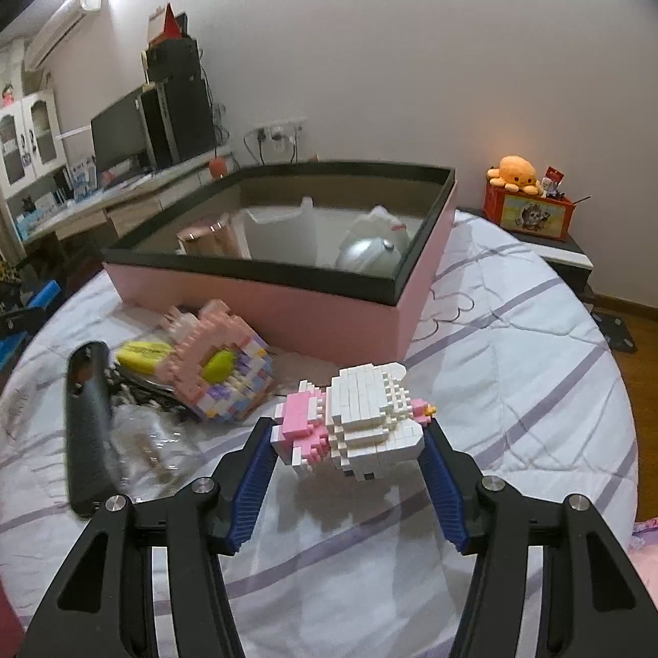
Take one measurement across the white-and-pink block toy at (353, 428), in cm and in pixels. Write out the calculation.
Real size ≈ 4.0 cm
Opposite edges: (341, 370), (364, 479)
Size in pixels = √((364 - 341)² + (479 - 370)²) = 111 px
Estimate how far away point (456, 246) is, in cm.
25.7
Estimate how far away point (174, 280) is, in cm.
18.8
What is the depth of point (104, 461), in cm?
11.8
